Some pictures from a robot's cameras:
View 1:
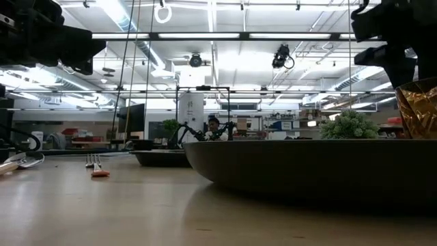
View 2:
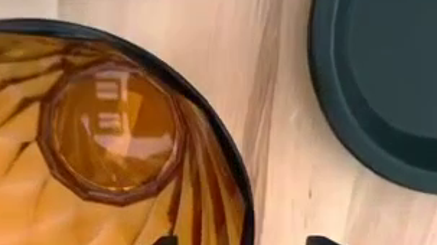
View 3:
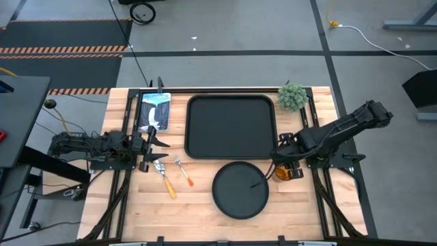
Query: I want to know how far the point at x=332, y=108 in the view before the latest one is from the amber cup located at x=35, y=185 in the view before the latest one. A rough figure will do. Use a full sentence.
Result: The straight-line distance between the point at x=332, y=108 in the view before the latest one and the amber cup located at x=35, y=185 in the view before the latest one is 14 cm.
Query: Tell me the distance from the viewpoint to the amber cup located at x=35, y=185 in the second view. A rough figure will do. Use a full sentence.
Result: The z-distance from the camera to the amber cup located at x=35, y=185 in the second view is 21 cm.
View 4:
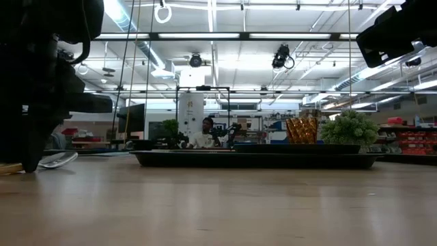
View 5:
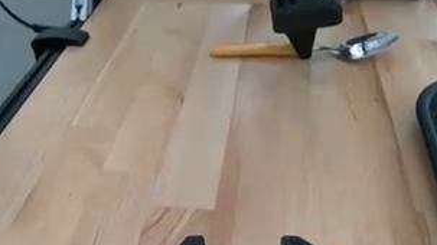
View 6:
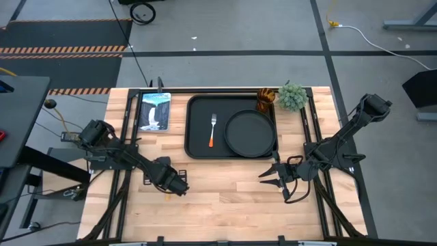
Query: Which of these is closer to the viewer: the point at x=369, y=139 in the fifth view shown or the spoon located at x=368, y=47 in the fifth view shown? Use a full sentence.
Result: The point at x=369, y=139 in the fifth view shown and the spoon located at x=368, y=47 in the fifth view shown differ in depth, and the closer of them is the point at x=369, y=139 in the fifth view shown.
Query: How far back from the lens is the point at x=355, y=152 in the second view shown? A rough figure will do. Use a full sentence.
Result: The point at x=355, y=152 in the second view shown is at a depth of 22 cm.
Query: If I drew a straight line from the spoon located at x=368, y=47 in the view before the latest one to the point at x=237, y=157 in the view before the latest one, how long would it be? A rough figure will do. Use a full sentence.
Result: Measured in 3D, the distance from the spoon located at x=368, y=47 in the view before the latest one to the point at x=237, y=157 in the view before the latest one is 21 cm.
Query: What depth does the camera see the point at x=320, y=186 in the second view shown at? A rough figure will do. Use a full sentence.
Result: The distance from the camera to the point at x=320, y=186 in the second view shown is 23 cm.
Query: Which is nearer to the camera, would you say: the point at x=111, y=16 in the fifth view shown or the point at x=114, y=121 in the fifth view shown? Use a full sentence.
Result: For the point at x=111, y=16 in the fifth view shown versus the point at x=114, y=121 in the fifth view shown, closer to the camera is the point at x=114, y=121 in the fifth view shown.
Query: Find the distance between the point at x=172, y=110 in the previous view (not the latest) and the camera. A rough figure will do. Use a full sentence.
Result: Relative to the camera, the point at x=172, y=110 in the previous view (not the latest) sits at a depth of 43 cm.
